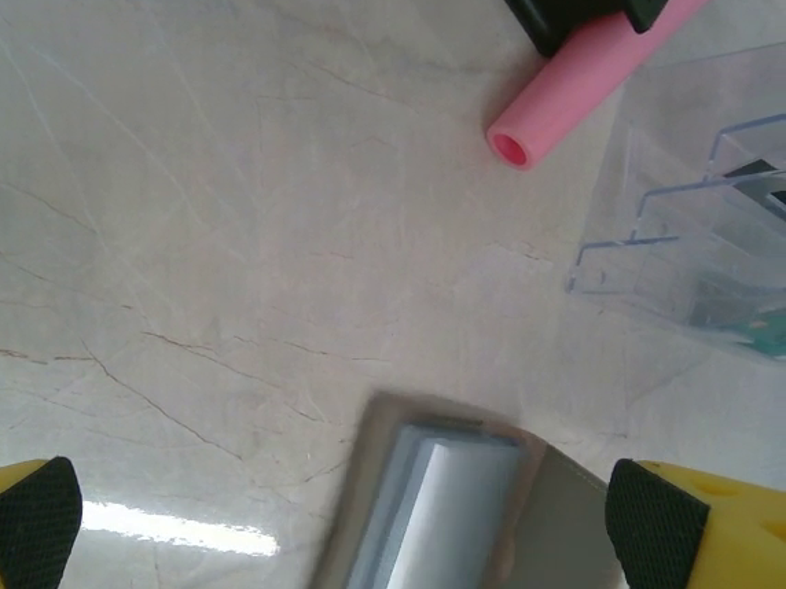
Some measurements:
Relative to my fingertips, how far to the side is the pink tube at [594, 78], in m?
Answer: My estimate is 0.092m right.
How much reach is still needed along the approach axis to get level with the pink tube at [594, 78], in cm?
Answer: About 13.9cm, forward only.
